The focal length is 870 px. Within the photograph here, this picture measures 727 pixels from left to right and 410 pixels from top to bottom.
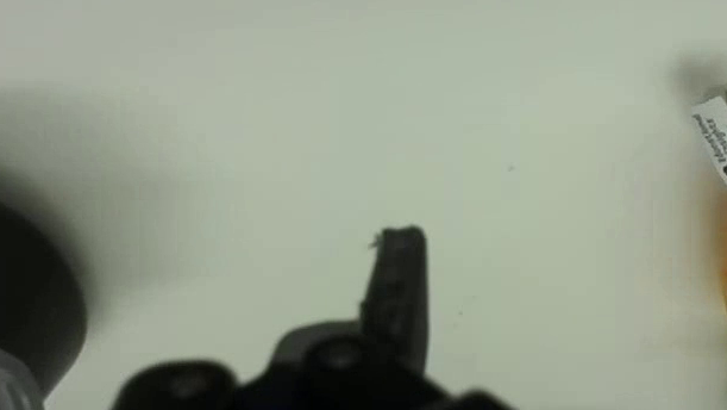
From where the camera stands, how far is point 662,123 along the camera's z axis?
352 millimetres

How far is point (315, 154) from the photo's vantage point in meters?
0.382

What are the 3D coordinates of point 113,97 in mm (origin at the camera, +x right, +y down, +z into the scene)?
(-103, -45, 381)

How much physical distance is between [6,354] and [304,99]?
0.147 meters

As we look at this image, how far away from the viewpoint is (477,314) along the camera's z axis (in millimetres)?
410

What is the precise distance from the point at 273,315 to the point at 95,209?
0.303ft

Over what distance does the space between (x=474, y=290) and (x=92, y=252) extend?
17.5cm

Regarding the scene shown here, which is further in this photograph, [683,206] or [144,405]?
[683,206]

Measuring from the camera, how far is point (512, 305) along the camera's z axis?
40.6 centimetres

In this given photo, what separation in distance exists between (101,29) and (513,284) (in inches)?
8.14

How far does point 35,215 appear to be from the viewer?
415mm

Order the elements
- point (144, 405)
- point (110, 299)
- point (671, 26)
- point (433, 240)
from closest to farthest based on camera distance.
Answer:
1. point (144, 405)
2. point (671, 26)
3. point (433, 240)
4. point (110, 299)

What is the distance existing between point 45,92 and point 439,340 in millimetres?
205

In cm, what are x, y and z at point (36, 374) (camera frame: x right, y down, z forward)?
(-13.0, 6.8, 37.9)

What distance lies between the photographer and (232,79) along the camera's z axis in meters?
0.370

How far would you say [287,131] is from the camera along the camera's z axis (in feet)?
1.240

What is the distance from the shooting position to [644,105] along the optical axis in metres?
0.350

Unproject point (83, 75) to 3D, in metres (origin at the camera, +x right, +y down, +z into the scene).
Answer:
(-0.114, -0.054, 0.378)

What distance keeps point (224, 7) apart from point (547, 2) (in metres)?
0.129

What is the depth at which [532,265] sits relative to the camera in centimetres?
39.4

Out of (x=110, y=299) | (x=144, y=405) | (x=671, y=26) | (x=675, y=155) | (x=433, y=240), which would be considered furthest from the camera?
(x=110, y=299)

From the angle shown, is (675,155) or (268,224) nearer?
(675,155)

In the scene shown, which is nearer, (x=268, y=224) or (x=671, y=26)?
(x=671, y=26)
